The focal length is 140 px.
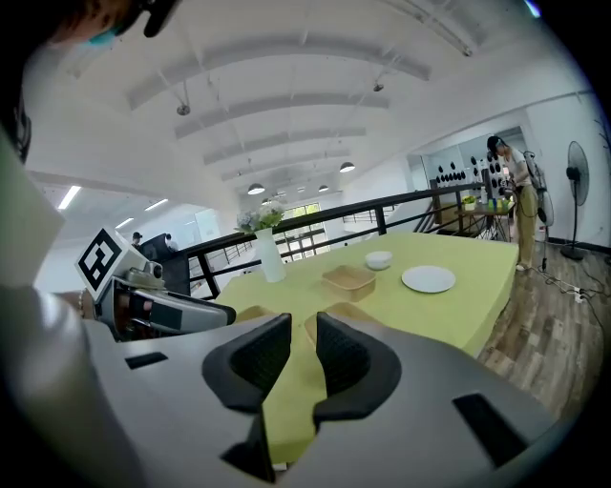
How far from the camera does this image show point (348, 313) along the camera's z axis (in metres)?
0.290

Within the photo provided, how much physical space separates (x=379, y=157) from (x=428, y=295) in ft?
17.375

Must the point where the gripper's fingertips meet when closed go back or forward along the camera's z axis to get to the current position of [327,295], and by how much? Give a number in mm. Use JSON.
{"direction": "forward", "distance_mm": 313}

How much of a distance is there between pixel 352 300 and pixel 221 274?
99.8cm

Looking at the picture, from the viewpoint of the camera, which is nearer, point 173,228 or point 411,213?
point 411,213

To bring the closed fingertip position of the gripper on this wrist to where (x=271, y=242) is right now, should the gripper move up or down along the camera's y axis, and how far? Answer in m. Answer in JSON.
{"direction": "up", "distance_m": 0.043}

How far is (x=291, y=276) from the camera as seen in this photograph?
63.2cm

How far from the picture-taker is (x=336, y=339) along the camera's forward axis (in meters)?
0.078

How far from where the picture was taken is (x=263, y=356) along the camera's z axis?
67mm

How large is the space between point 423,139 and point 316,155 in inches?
135.78

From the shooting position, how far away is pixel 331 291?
1.414ft

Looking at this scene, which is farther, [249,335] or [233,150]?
[233,150]

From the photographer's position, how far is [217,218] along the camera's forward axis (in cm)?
462.9

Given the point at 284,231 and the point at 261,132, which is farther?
the point at 261,132

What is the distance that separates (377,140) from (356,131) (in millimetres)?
754

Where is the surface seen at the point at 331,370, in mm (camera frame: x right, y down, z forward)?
(19, 90, 78)

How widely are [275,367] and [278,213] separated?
539 mm

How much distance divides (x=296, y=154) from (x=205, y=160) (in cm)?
294.9

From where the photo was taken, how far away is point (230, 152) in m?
3.575

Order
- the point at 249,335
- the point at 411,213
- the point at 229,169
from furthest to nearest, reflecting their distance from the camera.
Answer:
the point at 229,169
the point at 411,213
the point at 249,335

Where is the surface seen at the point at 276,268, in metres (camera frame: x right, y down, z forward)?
(-0.121, 0.123, 0.612)

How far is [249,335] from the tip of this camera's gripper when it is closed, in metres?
0.046

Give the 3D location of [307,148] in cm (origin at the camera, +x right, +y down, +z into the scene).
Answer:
(12.8, -313.9, 441.1)

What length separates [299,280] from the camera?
1.899 feet

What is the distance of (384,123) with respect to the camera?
10.643ft

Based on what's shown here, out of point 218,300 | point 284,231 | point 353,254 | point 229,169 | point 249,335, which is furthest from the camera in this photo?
point 229,169

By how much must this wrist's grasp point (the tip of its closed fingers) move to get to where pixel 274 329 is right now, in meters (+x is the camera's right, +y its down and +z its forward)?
(-0.012, 0.003, -0.025)
